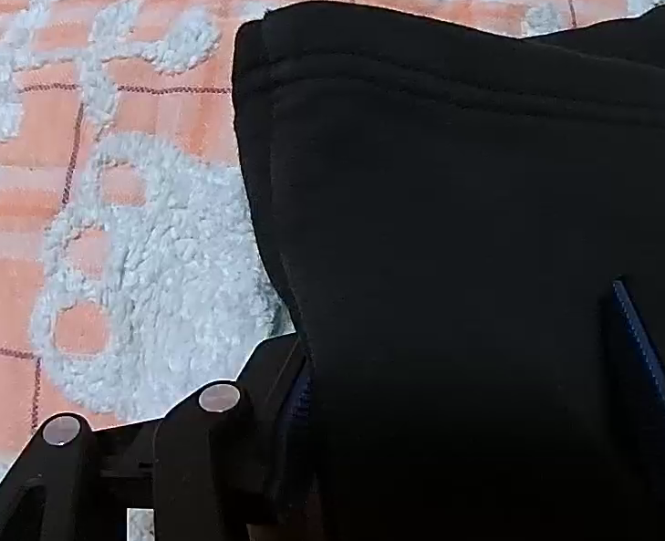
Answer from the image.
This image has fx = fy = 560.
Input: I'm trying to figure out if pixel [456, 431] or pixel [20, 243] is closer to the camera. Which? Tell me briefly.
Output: That's pixel [456, 431].
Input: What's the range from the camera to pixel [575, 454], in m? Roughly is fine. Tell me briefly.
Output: Roughly 0.11 metres.
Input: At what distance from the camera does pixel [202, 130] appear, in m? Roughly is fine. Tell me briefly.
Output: It's about 0.15 metres away.
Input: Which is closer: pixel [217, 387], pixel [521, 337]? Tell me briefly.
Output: Pixel [217, 387] is closer.
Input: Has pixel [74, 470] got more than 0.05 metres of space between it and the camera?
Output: Yes.
